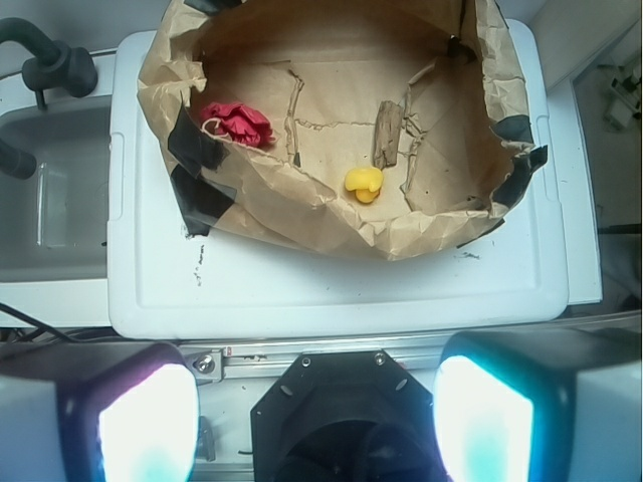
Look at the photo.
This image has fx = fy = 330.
Query: The duck @ 362,183 closer than 12 cm to the lens? Return a boolean.
Result: false
Query: how far away is the white lid @ 332,282 from the camera in this shot
(Unit: centimetres)
Result: about 29.6 cm
Query: Estimate how far from the lens the surface at 561,56 is. (Unit: centimetres)
Result: about 27.4 cm
Query: please estimate depth for the surface at 16,163
(Unit: centimetres)
Result: about 32.2 cm
Query: how far apart the white lid @ 332,282 and the surface at 416,183
(Unit: centimetres)
Result: about 11.9 cm
Query: How far is the surface at 416,183 from where the picture was taken in centimetres?
Result: about 30.0 cm
Query: Distance, the duck @ 362,183 to the surface at 16,163 in centimetres?
Result: about 35.6 cm
